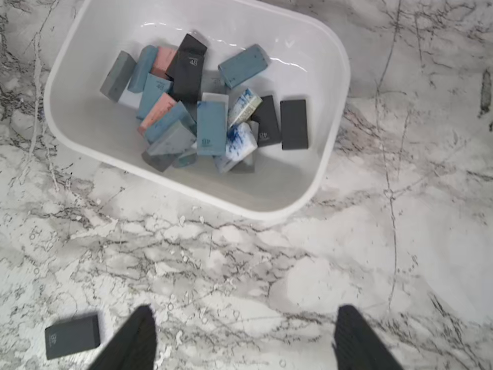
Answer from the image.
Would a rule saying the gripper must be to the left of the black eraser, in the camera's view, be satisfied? no
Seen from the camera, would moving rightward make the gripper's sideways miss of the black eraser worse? yes
